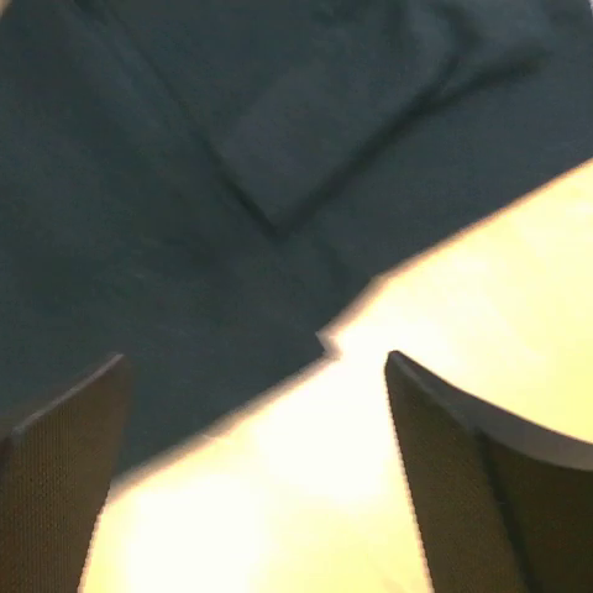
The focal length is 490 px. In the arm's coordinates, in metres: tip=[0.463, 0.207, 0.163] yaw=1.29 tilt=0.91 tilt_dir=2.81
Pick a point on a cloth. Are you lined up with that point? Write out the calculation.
Cloth: at (168, 184)
Going straight down, the gripper lands at: (250, 342)
Offset right in the image ~ -0.045 m
Offset up in the image ~ 0.090 m
Image right, in the arm's axes = (cos(yaw), sin(yaw)) = (cos(1.29), sin(1.29)) = (0.277, 0.961)
Image up, in the arm's axes = (-sin(yaw), cos(yaw)) = (-0.961, 0.277)
Move = offset right * image right + offset up * image up = -0.045 * (0.277, 0.961) + 0.090 * (-0.961, 0.277) = (-0.099, -0.018) m
Goal = tip + move = (0.463, 0.207) + (-0.099, -0.018) = (0.364, 0.189) m
Distance to move = sqrt((-0.099)**2 + (-0.018)**2) = 0.101 m
Lined up (within 0.02 m)? 0.101 >= 0.02, so no
